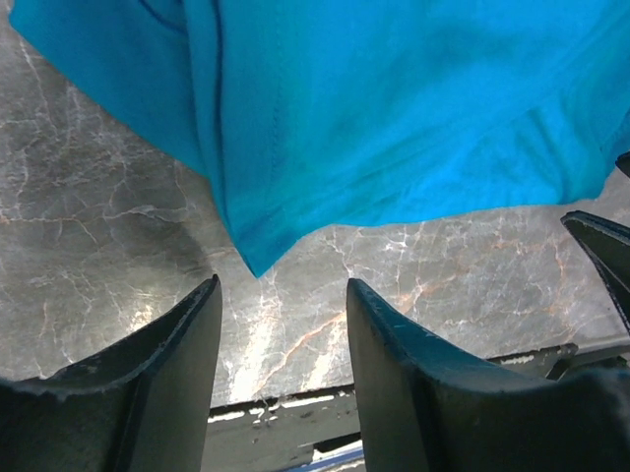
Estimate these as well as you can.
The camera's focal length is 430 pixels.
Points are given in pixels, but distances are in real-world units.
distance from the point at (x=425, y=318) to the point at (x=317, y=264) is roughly 9.5 cm
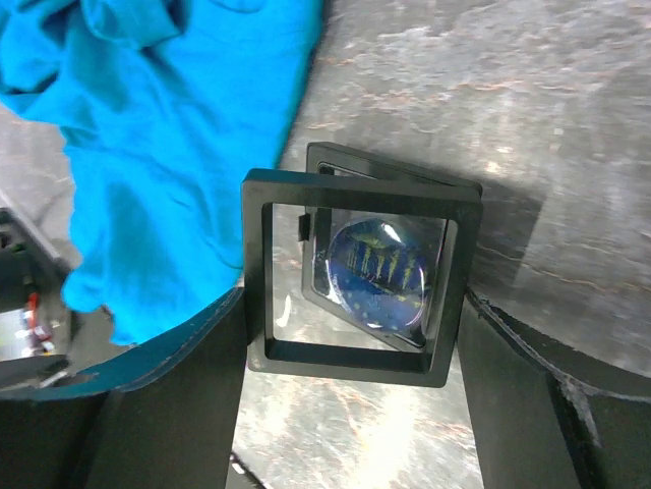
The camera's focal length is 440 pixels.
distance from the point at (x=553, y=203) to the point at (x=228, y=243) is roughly 15.9 cm
